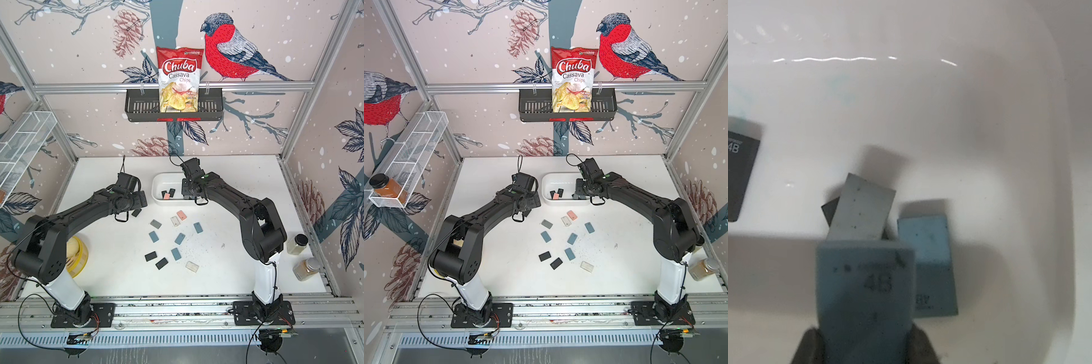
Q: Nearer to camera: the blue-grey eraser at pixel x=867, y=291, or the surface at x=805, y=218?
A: the blue-grey eraser at pixel x=867, y=291
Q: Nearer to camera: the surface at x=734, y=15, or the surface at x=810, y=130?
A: the surface at x=734, y=15
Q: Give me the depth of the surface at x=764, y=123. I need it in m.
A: approx. 0.206 metres
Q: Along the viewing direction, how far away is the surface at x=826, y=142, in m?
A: approx. 0.205 metres
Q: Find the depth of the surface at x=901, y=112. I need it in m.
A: approx. 0.205 metres
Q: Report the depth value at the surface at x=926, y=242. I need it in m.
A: approx. 0.193 metres
